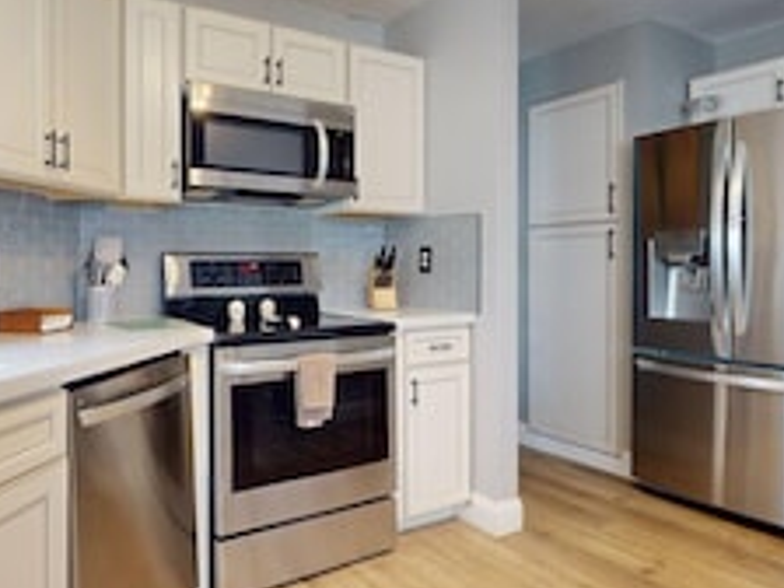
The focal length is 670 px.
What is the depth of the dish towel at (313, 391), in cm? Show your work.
Edges: (315, 353), (315, 428)
True span ≈ 25.8 cm
Span in the image = 428 − 353 = 75 px
Depth = focal length × true span / span in the image = 670 × 25.8 / 75 = 230.5 cm
